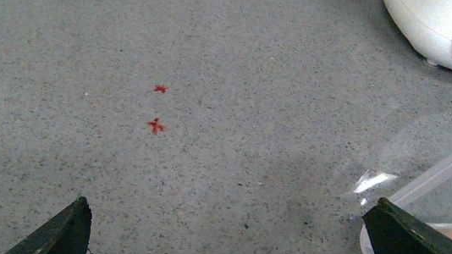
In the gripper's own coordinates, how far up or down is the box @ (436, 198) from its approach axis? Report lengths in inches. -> Down by 4.1 in
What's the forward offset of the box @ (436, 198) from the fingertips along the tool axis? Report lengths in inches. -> 5.0 in
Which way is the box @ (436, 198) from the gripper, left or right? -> Right
